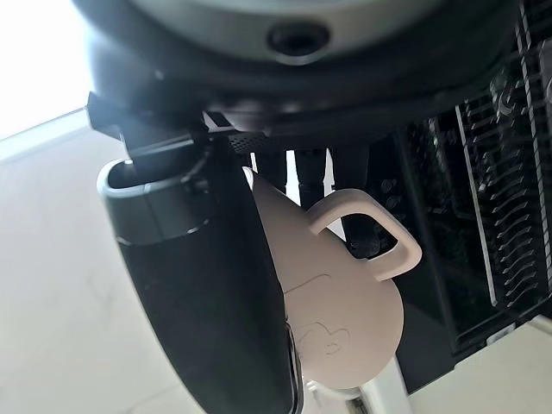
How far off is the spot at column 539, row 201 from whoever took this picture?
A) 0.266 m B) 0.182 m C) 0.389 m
C) 0.389 m
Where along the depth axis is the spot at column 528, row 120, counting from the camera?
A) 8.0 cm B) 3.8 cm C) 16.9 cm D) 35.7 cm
D) 35.7 cm
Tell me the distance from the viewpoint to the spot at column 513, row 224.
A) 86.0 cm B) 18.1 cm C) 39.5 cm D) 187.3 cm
C) 39.5 cm
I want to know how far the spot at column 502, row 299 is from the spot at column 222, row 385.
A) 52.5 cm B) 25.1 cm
A) 52.5 cm
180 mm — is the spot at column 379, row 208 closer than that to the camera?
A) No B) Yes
B) Yes
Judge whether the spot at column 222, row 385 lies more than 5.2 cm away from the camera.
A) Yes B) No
A) Yes
